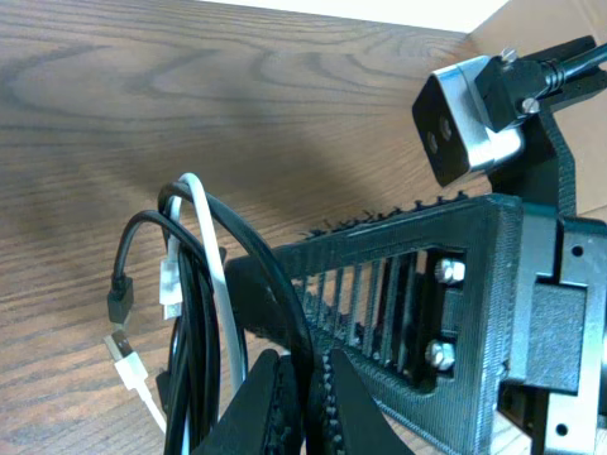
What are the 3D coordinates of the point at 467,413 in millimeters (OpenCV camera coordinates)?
(38, 43, 94)

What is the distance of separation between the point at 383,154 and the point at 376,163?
0.023m

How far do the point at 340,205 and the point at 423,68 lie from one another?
347 mm

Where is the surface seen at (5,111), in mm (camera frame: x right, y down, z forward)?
(-219, -85, 299)

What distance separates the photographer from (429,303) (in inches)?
4.23

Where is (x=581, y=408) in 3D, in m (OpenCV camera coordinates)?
(0.069, 0.045, 0.100)

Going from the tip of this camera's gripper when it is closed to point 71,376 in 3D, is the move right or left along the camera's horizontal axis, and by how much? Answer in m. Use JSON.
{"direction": "left", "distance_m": 0.152}

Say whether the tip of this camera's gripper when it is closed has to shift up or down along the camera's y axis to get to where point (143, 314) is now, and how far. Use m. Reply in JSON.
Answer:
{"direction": "down", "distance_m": 0.031}

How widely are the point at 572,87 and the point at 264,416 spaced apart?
14.8 centimetres

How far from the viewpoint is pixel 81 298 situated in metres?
0.286

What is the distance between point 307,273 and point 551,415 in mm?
70

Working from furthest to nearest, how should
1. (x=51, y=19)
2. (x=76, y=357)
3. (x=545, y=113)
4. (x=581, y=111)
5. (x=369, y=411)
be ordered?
(x=581, y=111)
(x=51, y=19)
(x=76, y=357)
(x=545, y=113)
(x=369, y=411)

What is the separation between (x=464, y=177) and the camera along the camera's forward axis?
0.158 metres

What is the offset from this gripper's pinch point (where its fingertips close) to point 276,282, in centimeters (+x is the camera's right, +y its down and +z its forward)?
(-0.6, -2.0, 0.6)

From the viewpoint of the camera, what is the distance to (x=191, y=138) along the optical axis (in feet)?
1.246

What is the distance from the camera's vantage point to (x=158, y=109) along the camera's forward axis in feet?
1.215

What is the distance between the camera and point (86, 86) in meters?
0.340

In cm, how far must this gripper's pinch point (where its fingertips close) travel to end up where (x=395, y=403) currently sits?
2.8

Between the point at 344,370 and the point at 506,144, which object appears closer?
the point at 344,370

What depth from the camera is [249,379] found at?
0.077 metres

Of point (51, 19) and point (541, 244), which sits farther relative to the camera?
point (51, 19)

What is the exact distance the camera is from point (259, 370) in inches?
3.16

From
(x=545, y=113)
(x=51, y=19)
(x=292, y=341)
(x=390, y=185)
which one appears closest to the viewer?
(x=292, y=341)

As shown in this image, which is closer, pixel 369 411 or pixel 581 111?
pixel 369 411

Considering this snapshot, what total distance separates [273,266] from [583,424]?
8.6cm

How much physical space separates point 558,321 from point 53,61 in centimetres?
38.6

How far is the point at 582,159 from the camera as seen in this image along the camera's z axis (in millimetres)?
718
